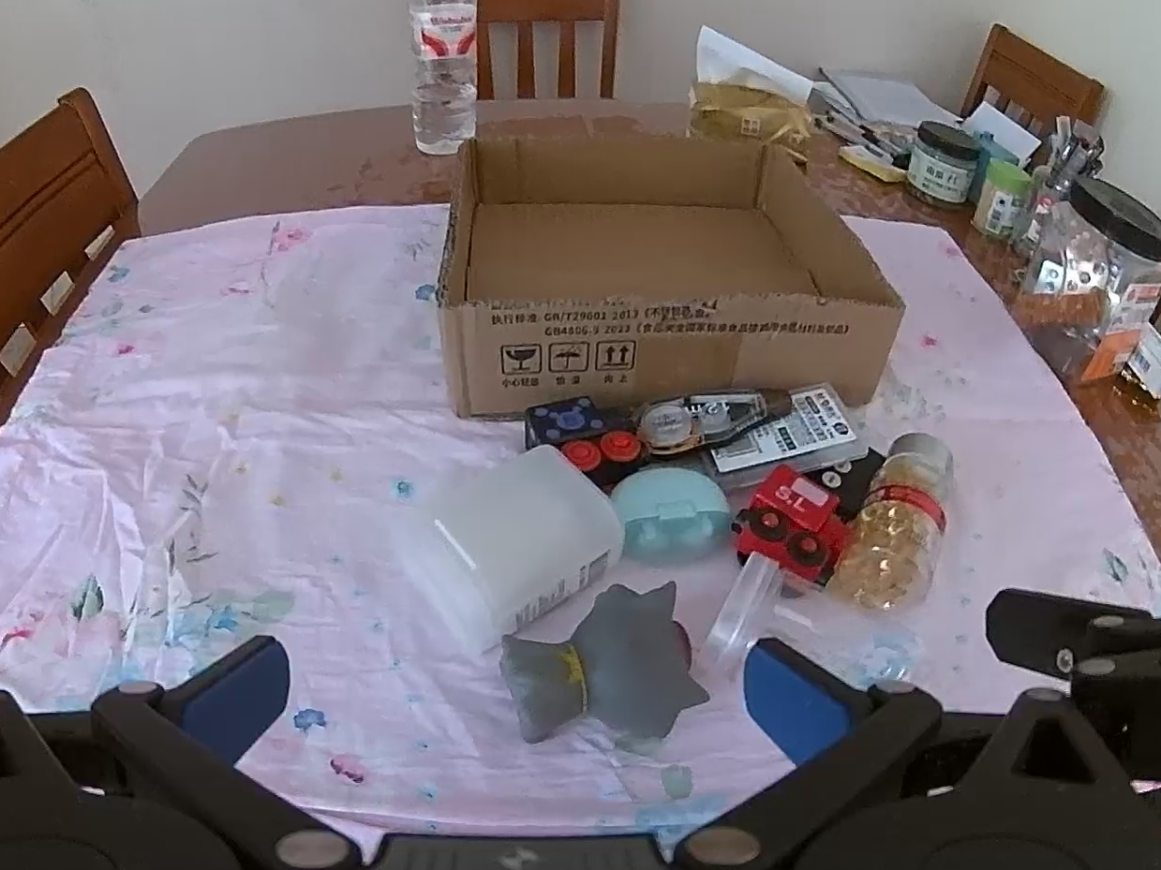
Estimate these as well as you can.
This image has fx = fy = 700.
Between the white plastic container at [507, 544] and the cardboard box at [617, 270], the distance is 26.1 centimeters.
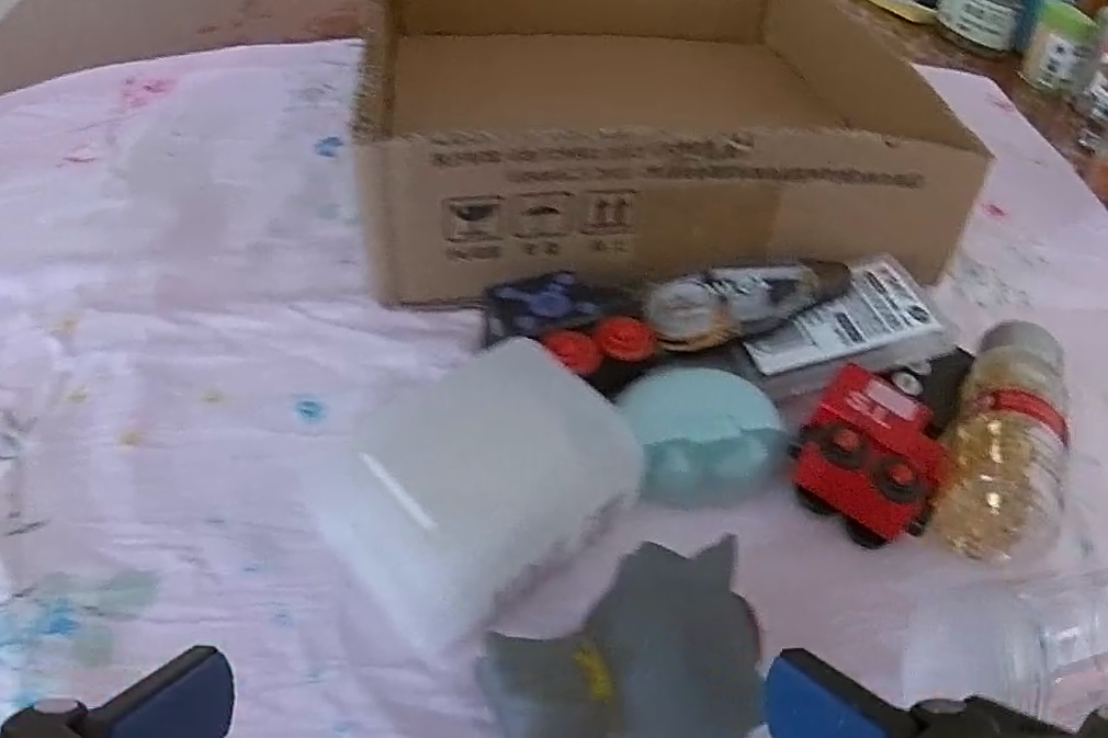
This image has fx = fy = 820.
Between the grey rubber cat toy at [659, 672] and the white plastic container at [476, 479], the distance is 7.1 centimeters.
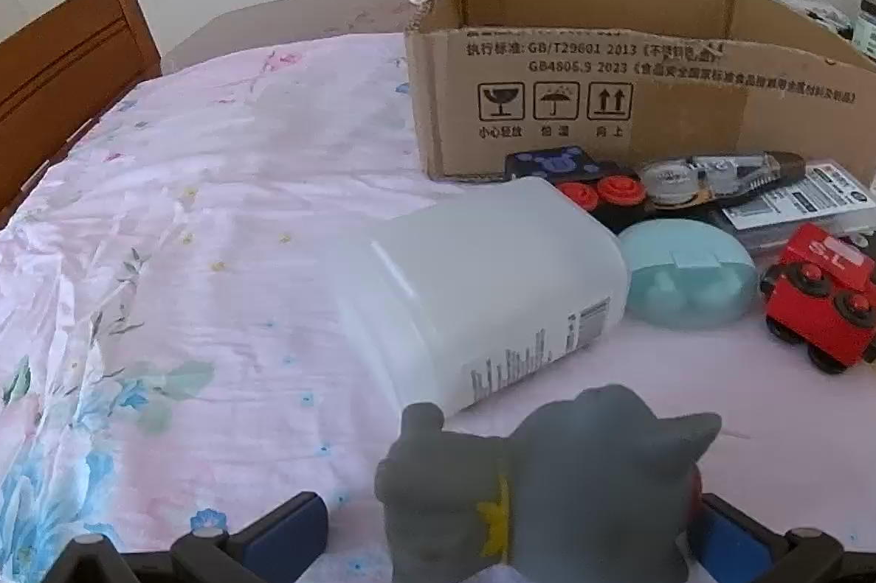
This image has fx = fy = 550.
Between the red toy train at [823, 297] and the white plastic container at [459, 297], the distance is 12.7 centimeters.
